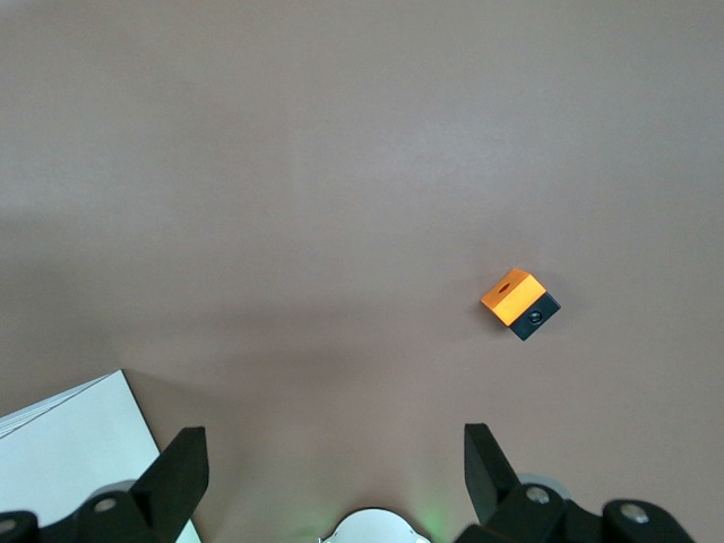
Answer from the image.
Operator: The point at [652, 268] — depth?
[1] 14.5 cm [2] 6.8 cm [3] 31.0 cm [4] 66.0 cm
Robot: 4
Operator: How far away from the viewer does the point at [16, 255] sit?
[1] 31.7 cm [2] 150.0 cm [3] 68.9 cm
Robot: 3
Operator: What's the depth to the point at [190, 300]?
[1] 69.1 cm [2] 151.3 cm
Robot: 1
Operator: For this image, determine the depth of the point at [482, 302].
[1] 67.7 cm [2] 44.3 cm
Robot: 1
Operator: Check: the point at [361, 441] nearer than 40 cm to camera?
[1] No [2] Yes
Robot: 1
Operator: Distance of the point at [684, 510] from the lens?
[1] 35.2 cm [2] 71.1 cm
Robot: 2
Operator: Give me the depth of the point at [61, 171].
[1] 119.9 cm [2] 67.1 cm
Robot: 2
